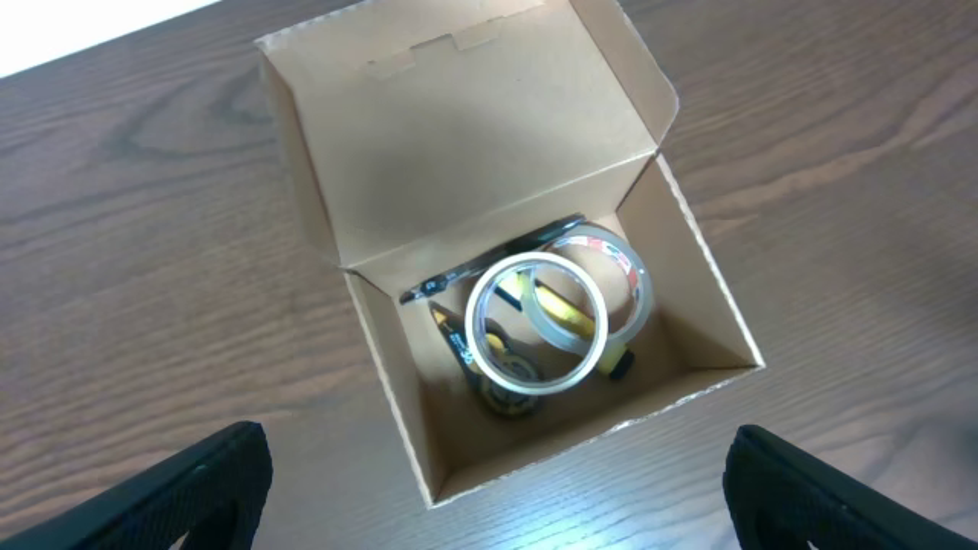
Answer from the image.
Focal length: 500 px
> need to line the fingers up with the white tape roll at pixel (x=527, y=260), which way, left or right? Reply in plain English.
From the hand's current position, the white tape roll at pixel (x=527, y=260) is to the right.
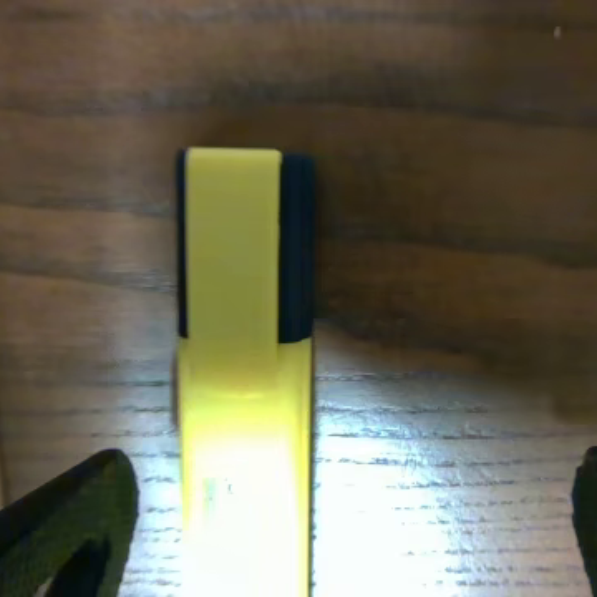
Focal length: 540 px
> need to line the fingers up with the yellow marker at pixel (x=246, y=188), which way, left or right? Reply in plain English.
From the hand's current position, the yellow marker at pixel (x=246, y=188) is to the left.
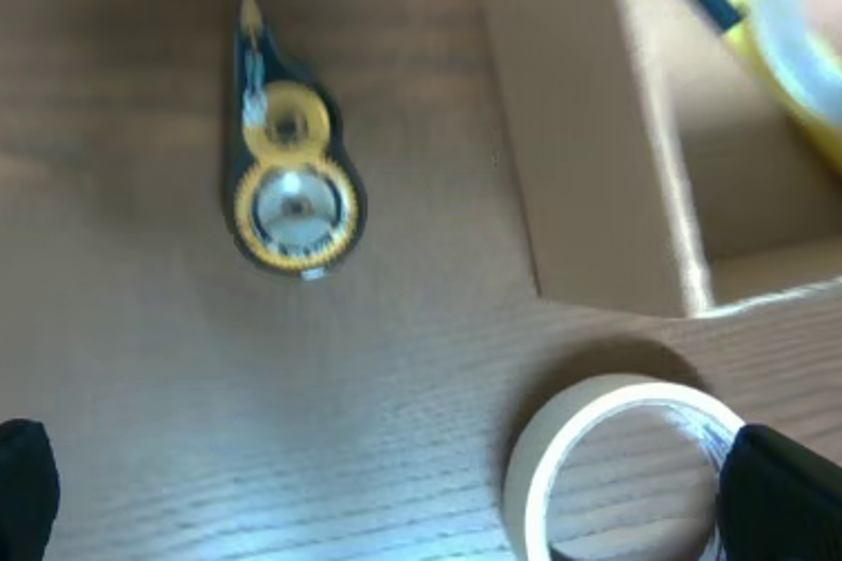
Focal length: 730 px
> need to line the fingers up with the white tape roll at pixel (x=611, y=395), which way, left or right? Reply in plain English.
From the hand's current position, the white tape roll at pixel (x=611, y=395) is to the right.
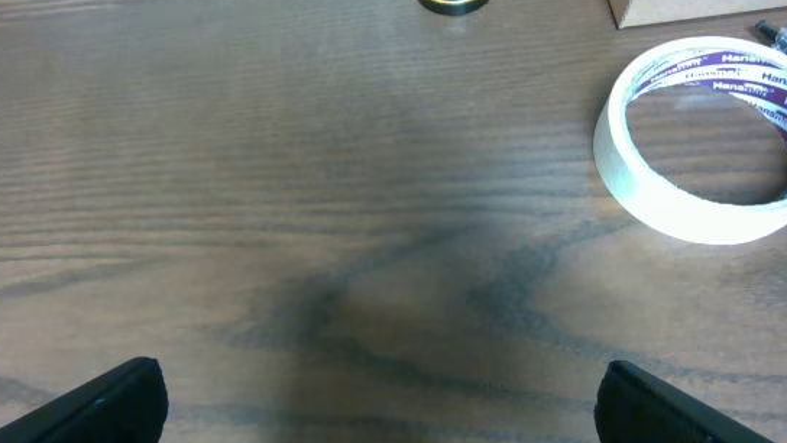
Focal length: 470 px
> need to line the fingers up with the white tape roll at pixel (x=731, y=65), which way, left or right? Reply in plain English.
From the hand's current position, the white tape roll at pixel (x=731, y=65) is to the right.
